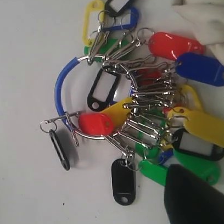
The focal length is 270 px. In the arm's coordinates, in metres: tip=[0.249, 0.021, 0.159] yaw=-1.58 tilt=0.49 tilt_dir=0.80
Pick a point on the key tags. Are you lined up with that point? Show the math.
Key tags: pixel (144, 113)
Spot straight below the gripper: (133, 142)
Gap right in the picture ≈ 0.010 m
Gap up in the picture ≈ 0.027 m
Picture right, in the arm's axes = (cos(yaw), sin(yaw)) = (cos(-1.58), sin(-1.58)) = (-0.009, -1.000)
Picture up, in the arm's axes = (-sin(yaw), cos(yaw)) = (1.000, -0.009)
Move = gap right × picture right + gap up × picture up = 0.010 × (-0.009, -1.000) + 0.027 × (1.000, -0.009) = (0.027, -0.010) m
New position = tip + move = (0.249, 0.021) + (0.027, -0.010) = (0.276, 0.011) m
Length of the move = √(0.027² + (-0.010)²) = 0.029 m
Lined up (within 0.02 m)? 0.029 ≥ 0.02, so no
